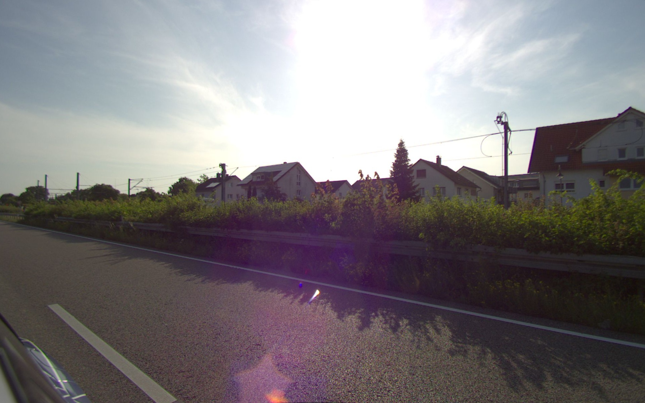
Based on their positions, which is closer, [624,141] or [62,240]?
[62,240]

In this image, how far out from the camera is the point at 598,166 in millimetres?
30971

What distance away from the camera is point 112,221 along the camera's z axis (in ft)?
54.1

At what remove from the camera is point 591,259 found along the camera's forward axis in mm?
4593

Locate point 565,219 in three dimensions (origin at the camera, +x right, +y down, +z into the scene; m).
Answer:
(3.79, 0.29, 5.13)

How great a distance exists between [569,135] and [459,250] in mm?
39436

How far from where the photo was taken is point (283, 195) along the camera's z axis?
57.1 m

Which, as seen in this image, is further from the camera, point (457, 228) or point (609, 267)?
point (457, 228)

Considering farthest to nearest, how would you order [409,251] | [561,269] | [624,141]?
1. [624,141]
2. [409,251]
3. [561,269]

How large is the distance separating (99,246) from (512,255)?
45.9 feet

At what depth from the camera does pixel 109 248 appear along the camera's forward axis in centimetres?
1254

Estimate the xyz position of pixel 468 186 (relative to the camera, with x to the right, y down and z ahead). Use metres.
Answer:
(23.09, -2.12, 51.38)

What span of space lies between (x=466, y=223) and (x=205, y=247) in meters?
8.28

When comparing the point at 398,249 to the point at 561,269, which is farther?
the point at 398,249

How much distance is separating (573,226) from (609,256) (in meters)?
0.59

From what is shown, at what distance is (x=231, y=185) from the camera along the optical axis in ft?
259

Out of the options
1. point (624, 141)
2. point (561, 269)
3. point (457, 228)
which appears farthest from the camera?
point (624, 141)

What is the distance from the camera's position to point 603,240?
4.43m

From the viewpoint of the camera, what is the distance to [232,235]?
10.1 metres

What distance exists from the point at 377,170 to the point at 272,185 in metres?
49.0

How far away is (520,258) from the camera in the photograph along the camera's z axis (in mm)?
5106

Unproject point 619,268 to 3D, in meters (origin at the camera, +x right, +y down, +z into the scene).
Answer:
(3.96, 0.87, 4.38)

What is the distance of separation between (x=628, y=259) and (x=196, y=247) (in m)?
10.5
